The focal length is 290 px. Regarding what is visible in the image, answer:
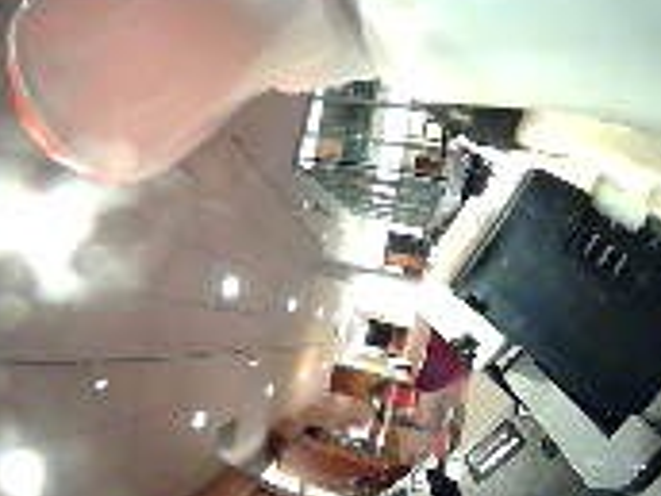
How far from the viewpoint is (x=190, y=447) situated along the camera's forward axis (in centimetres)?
293.7

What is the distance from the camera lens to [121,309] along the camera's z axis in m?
2.195

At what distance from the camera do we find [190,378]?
2.969 meters

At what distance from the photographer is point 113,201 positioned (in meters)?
2.067

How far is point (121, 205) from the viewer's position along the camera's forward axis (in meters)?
2.134

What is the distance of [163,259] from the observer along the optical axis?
2596mm

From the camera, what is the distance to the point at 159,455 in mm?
2495
